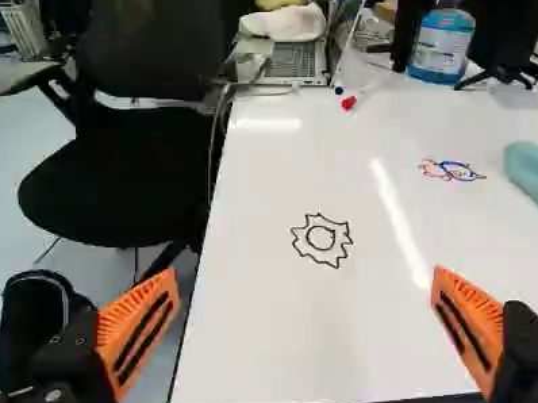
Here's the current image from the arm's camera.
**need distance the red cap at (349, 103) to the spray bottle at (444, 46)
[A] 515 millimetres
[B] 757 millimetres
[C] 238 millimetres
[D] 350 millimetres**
[C]

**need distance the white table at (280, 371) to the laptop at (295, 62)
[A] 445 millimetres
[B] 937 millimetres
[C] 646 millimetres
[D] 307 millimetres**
[C]

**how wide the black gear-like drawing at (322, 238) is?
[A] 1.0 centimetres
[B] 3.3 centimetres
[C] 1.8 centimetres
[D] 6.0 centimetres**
[D]

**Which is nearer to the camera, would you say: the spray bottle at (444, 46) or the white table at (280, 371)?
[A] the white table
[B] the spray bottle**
[A]

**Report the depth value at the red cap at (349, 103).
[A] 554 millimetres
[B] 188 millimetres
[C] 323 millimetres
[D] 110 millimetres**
[A]

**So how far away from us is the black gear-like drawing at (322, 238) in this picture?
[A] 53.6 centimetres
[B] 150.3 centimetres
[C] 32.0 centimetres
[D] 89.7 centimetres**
[C]

